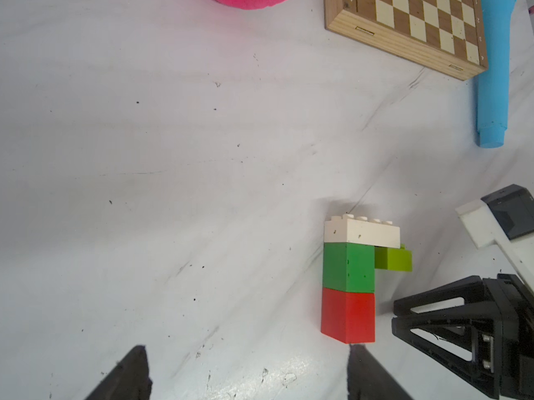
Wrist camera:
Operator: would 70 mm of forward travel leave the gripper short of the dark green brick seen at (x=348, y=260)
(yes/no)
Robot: yes
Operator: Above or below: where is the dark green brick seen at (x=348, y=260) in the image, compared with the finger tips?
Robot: above
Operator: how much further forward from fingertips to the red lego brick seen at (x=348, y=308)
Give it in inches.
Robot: 4.1 in
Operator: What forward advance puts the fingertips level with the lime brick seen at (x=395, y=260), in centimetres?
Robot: 13.9 cm
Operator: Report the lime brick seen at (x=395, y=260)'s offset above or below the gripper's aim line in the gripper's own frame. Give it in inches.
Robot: 2.6 in down
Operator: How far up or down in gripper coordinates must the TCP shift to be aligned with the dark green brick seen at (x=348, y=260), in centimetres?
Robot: 5.4 cm down
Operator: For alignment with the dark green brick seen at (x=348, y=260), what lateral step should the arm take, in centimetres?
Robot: 8.2 cm right
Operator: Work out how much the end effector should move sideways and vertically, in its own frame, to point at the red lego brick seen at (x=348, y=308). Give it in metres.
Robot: 0.080 m right, 0.083 m down
